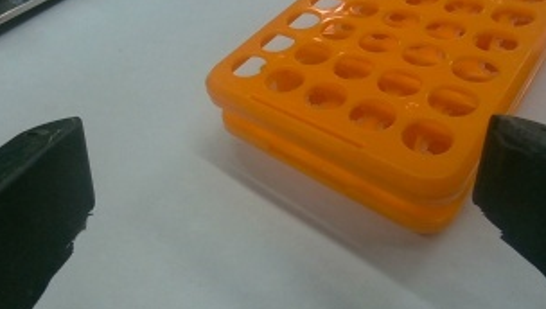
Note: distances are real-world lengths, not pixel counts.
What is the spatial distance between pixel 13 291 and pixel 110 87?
9.46 inches

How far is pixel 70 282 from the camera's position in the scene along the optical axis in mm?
181

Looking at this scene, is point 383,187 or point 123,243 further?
point 123,243

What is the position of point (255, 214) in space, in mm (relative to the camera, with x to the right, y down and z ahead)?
(-8, 29, 191)

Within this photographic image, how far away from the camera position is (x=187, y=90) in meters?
0.26

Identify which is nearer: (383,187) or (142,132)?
(383,187)

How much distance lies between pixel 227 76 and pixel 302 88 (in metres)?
0.04

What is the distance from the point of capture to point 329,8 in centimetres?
21.2

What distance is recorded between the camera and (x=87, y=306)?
0.17 meters

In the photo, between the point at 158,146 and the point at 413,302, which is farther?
the point at 158,146

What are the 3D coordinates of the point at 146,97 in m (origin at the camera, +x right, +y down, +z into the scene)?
(-0.087, -0.039, 0.264)

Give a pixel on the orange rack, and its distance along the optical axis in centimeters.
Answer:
(430, 52), 17.7 centimeters

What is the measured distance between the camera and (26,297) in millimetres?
65

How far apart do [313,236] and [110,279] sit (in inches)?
3.75

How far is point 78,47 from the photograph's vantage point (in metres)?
0.32

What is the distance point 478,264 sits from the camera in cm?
16.2

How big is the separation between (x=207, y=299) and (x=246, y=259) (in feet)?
0.08

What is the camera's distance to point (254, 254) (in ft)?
0.58
